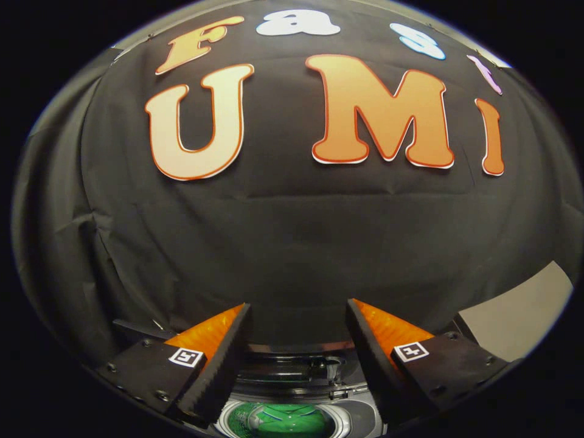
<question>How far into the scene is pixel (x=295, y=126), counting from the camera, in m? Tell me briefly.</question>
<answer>From the viewpoint of this photo, pixel (x=295, y=126) is 0.388 metres away.</answer>
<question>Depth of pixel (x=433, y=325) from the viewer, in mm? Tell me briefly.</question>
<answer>Along the camera's viewing axis, pixel (x=433, y=325) is 584 millimetres out.</answer>
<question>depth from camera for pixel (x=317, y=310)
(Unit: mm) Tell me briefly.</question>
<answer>The camera is separated from pixel (x=317, y=310) by 560 millimetres.</answer>
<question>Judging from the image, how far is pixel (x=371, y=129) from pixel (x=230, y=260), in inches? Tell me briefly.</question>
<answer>Measured in 3D, the distance from pixel (x=371, y=129) to pixel (x=230, y=260) is 20.6 inches.</answer>
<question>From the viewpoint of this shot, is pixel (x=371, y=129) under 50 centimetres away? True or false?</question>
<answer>true</answer>
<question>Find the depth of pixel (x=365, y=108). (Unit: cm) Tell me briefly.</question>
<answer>The distance between the lens and pixel (x=365, y=108) is 35.5 centimetres.</answer>
